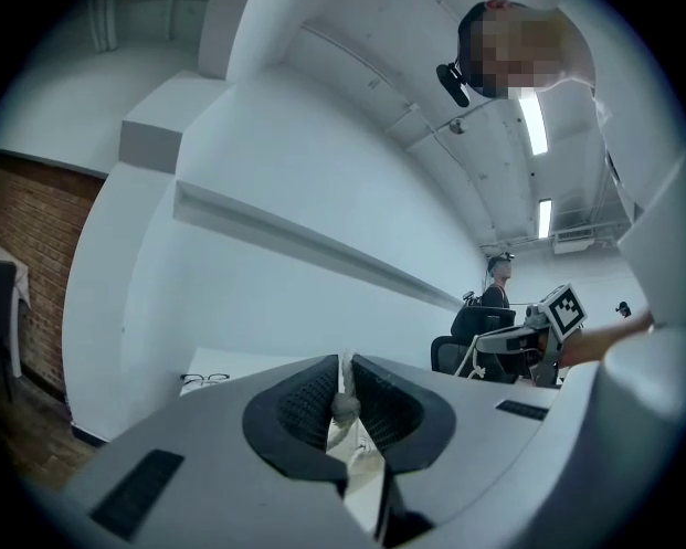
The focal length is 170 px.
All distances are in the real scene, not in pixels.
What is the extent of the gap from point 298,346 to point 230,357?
45.5 centimetres

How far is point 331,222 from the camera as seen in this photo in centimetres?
105.7

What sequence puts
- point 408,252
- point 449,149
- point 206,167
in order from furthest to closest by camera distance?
point 449,149 → point 408,252 → point 206,167

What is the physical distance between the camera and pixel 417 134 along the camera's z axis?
1591 mm

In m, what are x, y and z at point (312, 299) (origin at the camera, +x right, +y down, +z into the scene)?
(-0.204, 0.168, 1.086)

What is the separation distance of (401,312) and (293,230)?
1.247 metres

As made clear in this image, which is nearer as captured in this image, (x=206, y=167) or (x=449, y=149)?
(x=206, y=167)

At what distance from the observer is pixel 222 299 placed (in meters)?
0.787

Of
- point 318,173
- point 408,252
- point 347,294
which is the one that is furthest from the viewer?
point 408,252

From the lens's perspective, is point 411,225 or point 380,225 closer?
point 380,225

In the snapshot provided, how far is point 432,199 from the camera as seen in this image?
6.581 ft

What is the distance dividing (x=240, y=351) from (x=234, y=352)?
0.151 m

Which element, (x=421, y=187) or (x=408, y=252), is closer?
(x=408, y=252)

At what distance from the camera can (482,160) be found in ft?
5.600

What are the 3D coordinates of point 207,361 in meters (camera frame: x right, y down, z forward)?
(-0.519, 0.334, 0.490)

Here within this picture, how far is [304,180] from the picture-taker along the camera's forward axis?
38.04 inches

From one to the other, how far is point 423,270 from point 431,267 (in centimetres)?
18.2

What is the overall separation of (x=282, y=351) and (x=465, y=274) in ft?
9.504

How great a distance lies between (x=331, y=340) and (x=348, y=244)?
26.92 inches

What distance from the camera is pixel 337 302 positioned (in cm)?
119.2

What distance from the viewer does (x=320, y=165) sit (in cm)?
104.7

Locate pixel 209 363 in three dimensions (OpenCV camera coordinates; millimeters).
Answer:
(-498, 334, 480)

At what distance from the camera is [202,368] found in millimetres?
431
